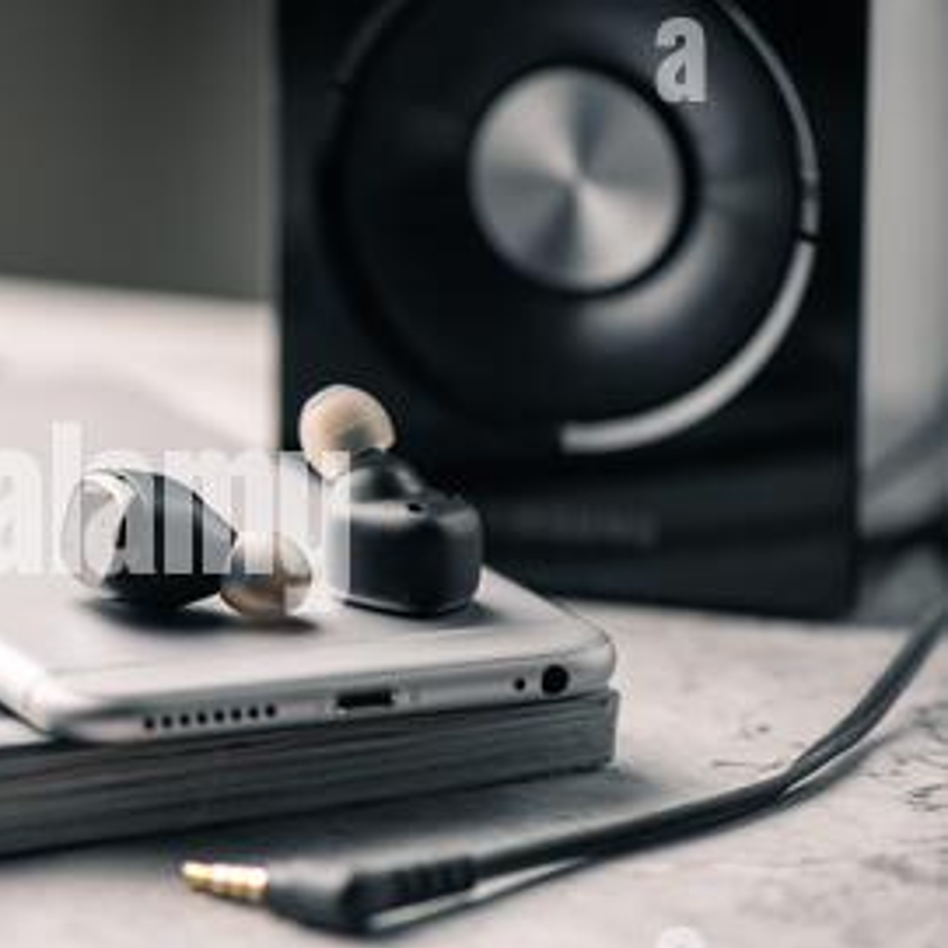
A grasp on the beige ear tip at pixel [344, 428] requires a jaw opening of about 0.011 m.
The actual length of the black wireless earbud at pixel [176, 547] is close to 0.031 m.
The distance between the lens and the black wireless earbud at pixel [176, 547] is 0.467 m.
The real width of the speaker driver cone at pixel [578, 180] is roughly 0.033 m.
The beige ear tip at pixel [344, 428] has a depth from the camera of 0.511 m.
Out of the silver smartphone and the speaker driver cone at pixel [578, 180], closest to the camera is the silver smartphone.
